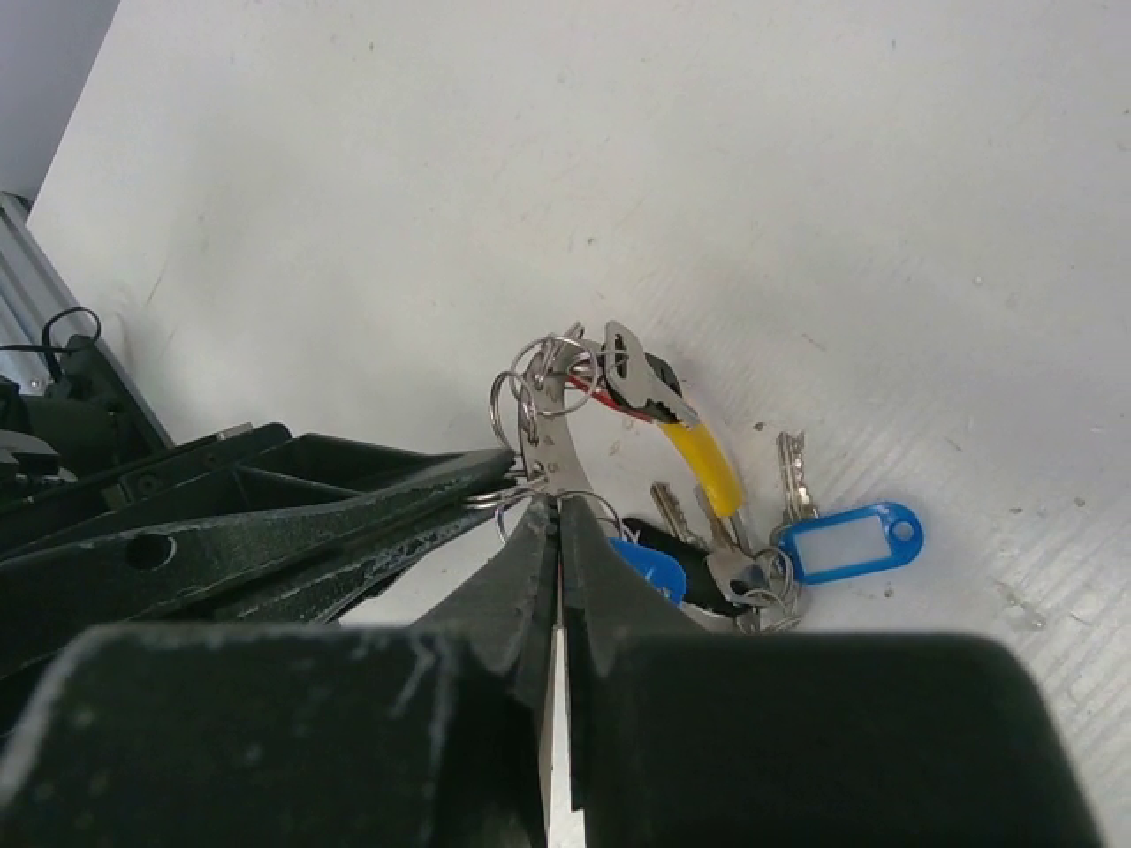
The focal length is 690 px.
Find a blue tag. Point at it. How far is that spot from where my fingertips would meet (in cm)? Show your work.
Where the fingertips would meet: at (561, 510), depth ≈ 14.9 cm
Blue tag: at (877, 537), depth ≈ 23.4 cm
Ahead = object depth - fingertip depth = 23.4 - 14.9 = 8.5 cm
Right of the fingertips ≈ 10.7 cm
Down from the fingertips ≈ 2.0 cm
Total distance = sqrt(ahead^2 + right^2 + down^2) = sqrt(8.5^2 + 10.7^2 + 2.0^2) = 13.8 cm
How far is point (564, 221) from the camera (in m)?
0.308
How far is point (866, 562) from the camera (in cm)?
23.4
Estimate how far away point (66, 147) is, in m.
0.554
